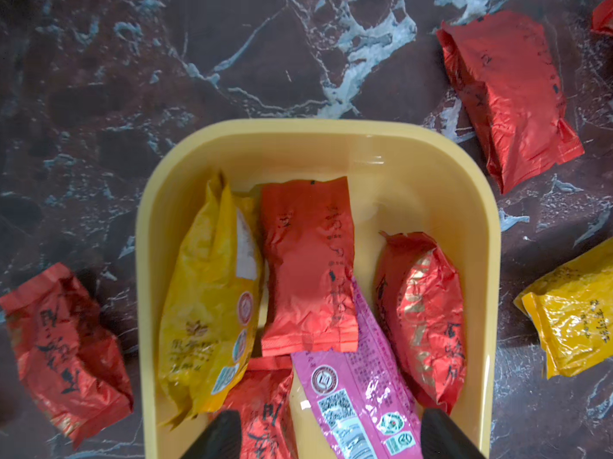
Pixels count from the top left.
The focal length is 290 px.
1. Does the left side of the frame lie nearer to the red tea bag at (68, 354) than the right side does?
yes
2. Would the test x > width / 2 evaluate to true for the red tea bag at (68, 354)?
no
